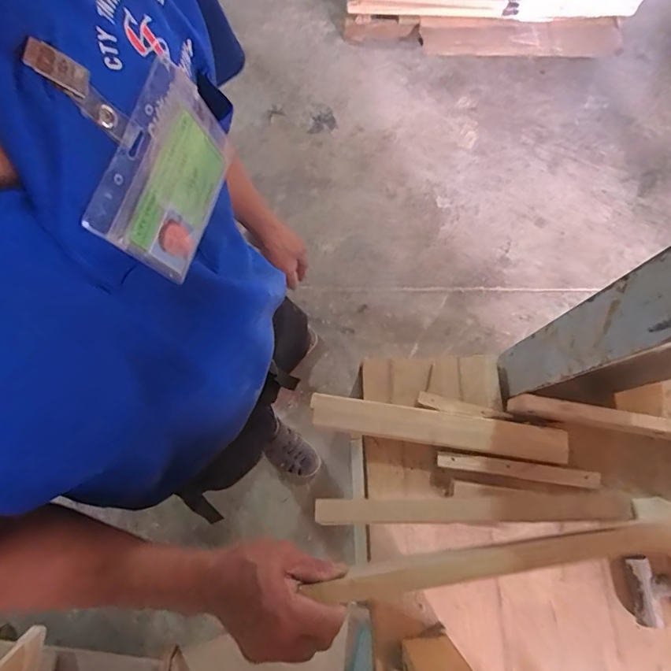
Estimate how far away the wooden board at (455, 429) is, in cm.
66.8
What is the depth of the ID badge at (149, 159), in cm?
26.3
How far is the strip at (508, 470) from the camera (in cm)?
66.0
